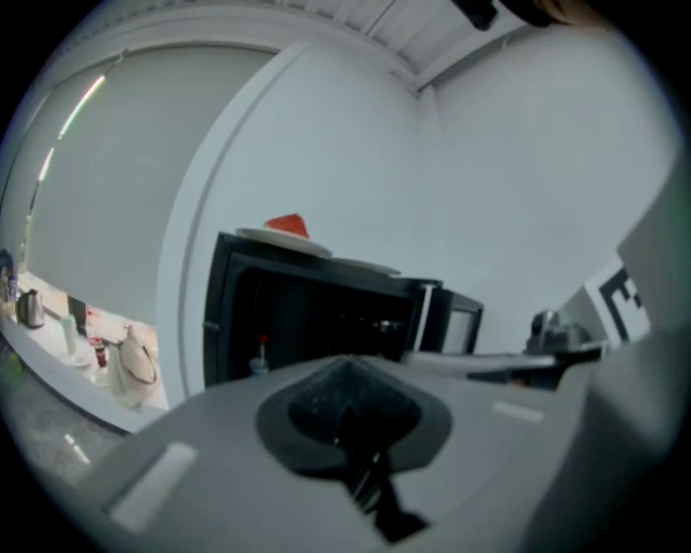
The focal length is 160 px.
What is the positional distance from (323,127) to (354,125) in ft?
0.580

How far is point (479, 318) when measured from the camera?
0.477 metres

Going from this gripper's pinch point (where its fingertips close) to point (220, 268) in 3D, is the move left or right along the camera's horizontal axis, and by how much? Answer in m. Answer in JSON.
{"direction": "left", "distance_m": 0.153}

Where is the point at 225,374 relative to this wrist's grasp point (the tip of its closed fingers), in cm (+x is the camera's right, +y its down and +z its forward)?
(-16.2, 7.0, 4.9)

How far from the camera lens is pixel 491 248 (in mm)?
494

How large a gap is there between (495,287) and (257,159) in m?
0.981

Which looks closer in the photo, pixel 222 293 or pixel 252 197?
pixel 222 293

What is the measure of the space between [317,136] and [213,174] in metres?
0.442

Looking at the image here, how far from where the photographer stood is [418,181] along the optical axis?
0.798 meters

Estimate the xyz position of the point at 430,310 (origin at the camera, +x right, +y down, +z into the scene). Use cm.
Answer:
(16.4, 6.7, 29.8)

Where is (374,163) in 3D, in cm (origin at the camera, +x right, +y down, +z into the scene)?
(12.7, -53.4, 67.0)

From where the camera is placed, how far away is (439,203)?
699mm

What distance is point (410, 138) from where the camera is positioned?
0.790m

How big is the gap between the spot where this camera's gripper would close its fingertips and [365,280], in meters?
0.153

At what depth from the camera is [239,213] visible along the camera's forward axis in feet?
1.524

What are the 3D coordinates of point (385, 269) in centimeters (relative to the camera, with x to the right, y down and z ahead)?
(6.5, -1.2, 26.6)

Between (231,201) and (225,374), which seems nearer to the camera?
(225,374)

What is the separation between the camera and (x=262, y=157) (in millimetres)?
480

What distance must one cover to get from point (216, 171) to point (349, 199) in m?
0.512

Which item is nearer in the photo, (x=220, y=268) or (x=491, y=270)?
(x=220, y=268)

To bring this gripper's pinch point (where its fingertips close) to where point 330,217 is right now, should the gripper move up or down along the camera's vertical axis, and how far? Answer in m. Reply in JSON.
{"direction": "up", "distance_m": 0.277}

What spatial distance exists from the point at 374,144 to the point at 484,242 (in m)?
0.681

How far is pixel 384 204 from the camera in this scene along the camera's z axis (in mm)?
694

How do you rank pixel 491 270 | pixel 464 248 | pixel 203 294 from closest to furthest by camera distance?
pixel 203 294 < pixel 491 270 < pixel 464 248

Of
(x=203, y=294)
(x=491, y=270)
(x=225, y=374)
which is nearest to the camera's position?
(x=225, y=374)

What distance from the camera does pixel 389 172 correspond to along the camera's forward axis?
2.314 ft

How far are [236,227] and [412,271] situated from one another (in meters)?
0.763
